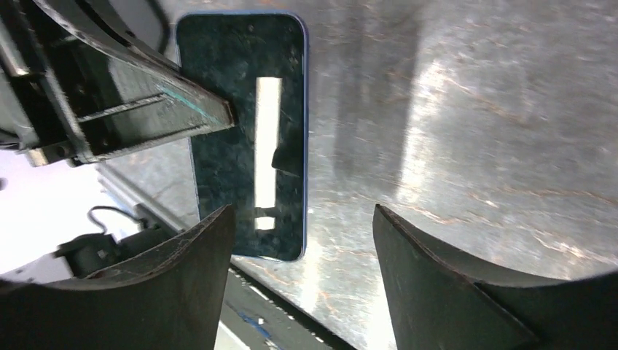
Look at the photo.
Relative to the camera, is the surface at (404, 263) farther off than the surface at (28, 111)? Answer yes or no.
no
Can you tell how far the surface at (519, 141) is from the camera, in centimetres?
16.9
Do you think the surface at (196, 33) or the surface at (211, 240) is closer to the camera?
surface at (211, 240)
